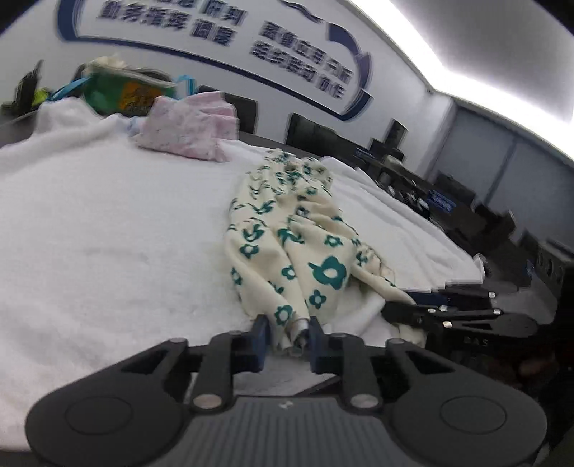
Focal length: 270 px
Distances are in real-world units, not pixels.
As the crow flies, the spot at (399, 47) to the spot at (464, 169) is 2.1 meters.
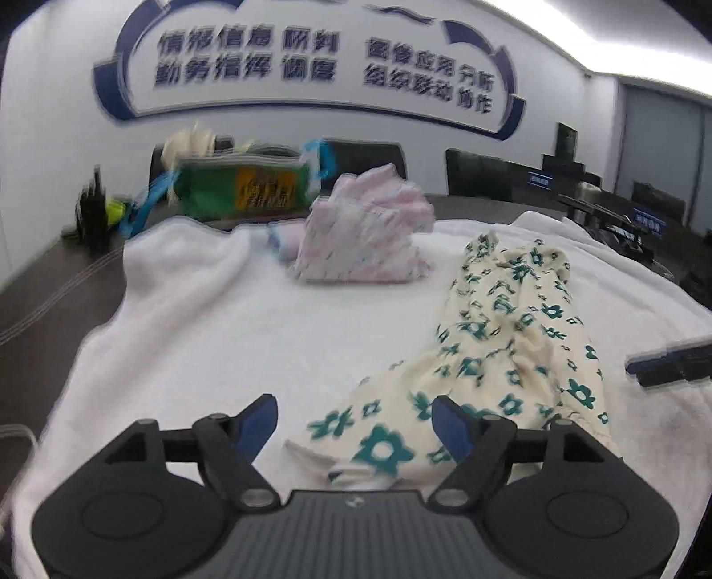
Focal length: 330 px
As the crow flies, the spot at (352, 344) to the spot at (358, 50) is 2.6 meters.
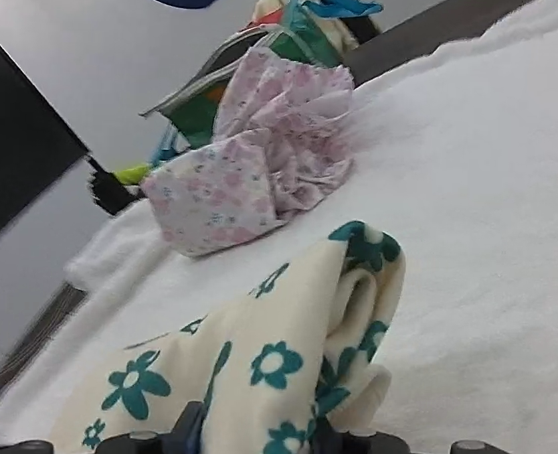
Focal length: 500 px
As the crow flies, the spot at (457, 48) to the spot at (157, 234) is 0.4 meters.
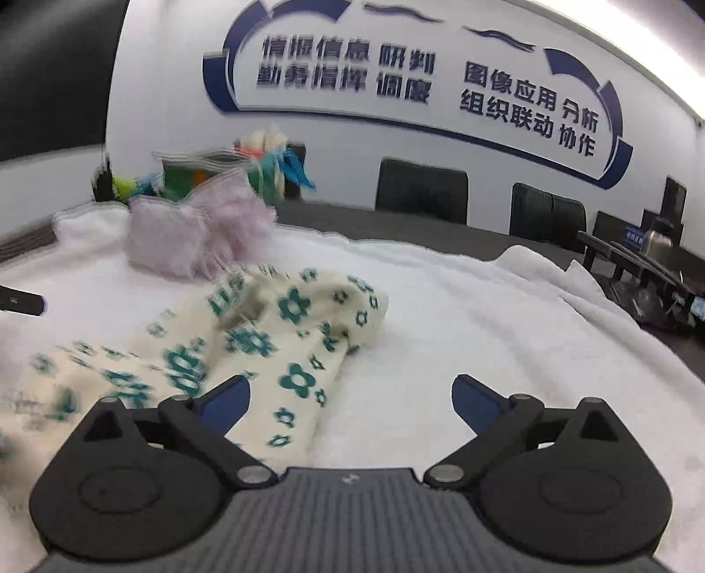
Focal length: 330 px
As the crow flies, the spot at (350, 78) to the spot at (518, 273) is 2.2 meters.
